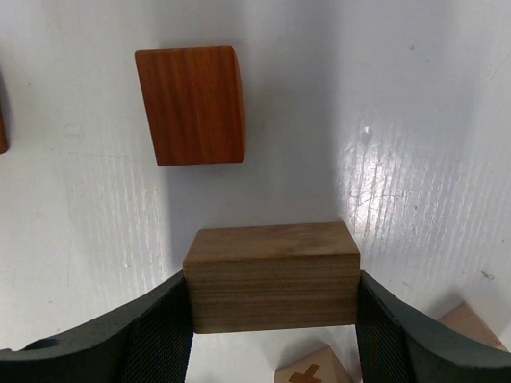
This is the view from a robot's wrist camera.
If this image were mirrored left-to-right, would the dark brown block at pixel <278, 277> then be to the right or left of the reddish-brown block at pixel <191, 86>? left
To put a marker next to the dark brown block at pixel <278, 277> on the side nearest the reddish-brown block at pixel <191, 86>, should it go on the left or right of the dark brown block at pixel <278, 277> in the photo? left
